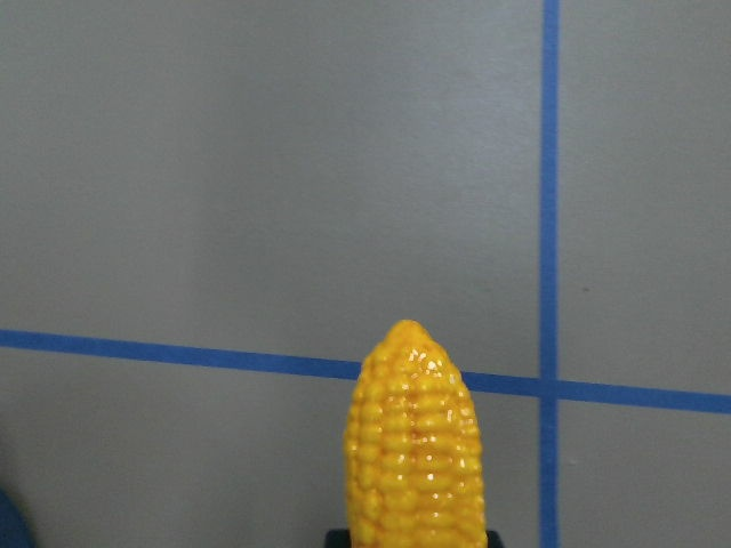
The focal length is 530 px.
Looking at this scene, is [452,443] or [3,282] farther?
[3,282]

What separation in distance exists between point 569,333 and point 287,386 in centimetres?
16.8

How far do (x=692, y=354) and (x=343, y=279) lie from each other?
0.206 m

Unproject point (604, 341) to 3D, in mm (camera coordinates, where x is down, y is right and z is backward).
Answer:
(40, 138, -304)

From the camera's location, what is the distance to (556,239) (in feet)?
1.039

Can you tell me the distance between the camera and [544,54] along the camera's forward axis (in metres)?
0.340

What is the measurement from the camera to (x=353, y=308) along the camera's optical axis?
31.7 centimetres

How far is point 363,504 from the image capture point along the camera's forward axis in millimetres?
146

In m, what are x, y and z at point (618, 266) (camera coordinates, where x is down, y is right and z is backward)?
(-0.003, 0.150, -0.312)

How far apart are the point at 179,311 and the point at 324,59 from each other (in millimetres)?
188

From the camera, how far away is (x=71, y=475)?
0.311 metres

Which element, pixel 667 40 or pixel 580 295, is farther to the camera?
pixel 667 40

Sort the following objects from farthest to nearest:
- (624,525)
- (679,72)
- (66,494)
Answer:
1. (679,72)
2. (66,494)
3. (624,525)

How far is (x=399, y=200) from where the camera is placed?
0.328m

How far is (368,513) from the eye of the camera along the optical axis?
0.145 metres

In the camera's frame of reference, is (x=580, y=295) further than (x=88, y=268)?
No

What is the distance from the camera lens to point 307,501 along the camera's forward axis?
0.299m

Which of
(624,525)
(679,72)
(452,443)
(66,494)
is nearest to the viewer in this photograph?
(452,443)

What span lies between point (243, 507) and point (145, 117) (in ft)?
0.834

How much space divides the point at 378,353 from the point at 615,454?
197mm

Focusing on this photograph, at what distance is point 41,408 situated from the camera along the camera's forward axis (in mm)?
319

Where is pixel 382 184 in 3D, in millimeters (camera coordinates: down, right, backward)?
(-55, 10, -331)

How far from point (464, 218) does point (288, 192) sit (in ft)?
0.365
